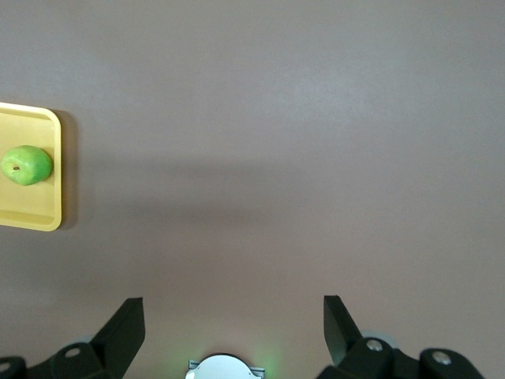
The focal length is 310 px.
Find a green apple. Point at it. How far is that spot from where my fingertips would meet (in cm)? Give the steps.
Where the fingertips would meet: pixel (234, 301), depth ≈ 16.4 cm
Green apple: pixel (27, 165), depth ≈ 59.7 cm
Forward = object depth − fingertip depth = 59.7 − 16.4 = 43.3 cm
Right of the fingertips ≈ -43.8 cm
Down from the fingertips ≈ -11.0 cm
Total distance = √(forward² + right² + down²) = √(43.3² + (-43.8)² + (-11.0)²) = 62.6 cm
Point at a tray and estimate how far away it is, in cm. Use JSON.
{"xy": [30, 207], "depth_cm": 68.6}
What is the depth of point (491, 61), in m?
0.557
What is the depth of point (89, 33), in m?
0.597
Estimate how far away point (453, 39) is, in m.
0.553
